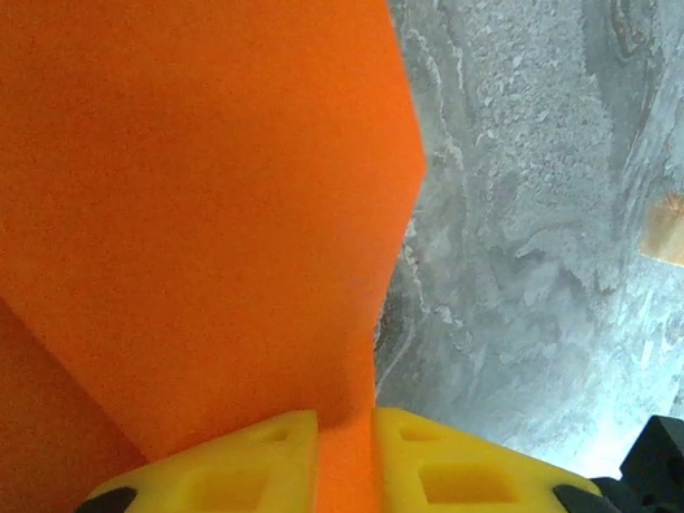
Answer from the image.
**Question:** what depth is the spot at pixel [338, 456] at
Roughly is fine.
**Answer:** about 4 inches

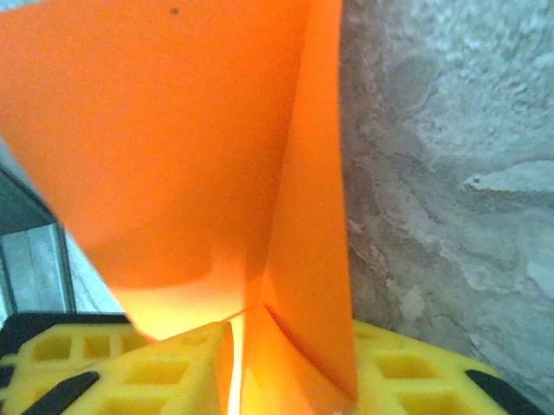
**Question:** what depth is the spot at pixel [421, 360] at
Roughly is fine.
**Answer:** about 3 inches

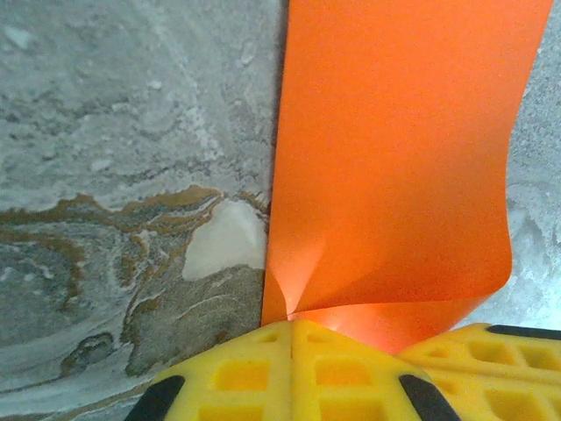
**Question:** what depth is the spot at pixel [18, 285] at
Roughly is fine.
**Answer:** about 2 inches

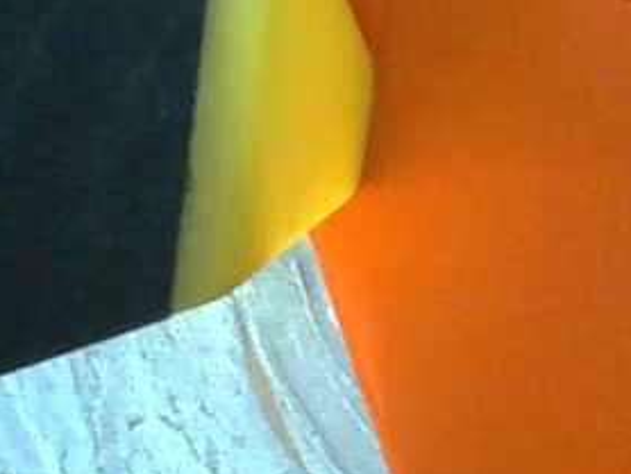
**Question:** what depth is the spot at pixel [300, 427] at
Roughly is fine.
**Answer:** about 4 inches

